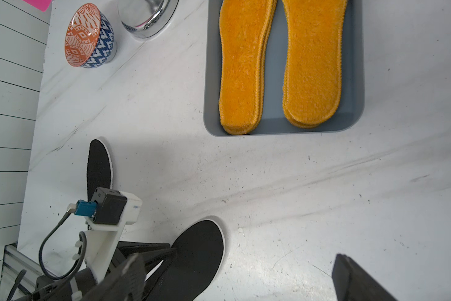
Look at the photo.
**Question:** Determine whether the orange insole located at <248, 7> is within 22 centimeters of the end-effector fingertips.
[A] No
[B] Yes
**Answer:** [A]

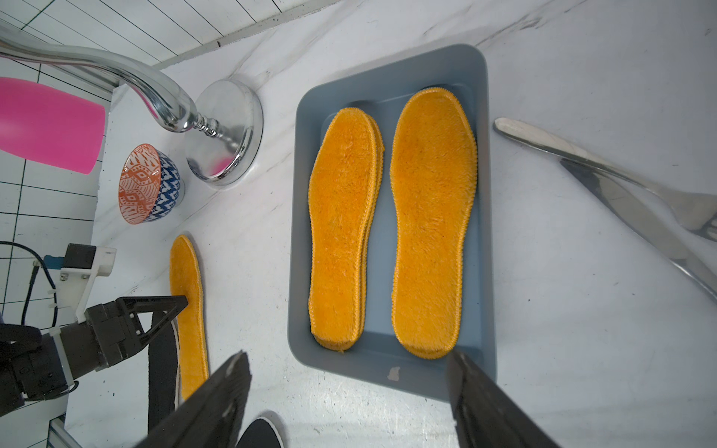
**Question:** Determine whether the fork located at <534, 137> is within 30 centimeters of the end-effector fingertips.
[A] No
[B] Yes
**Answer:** [B]

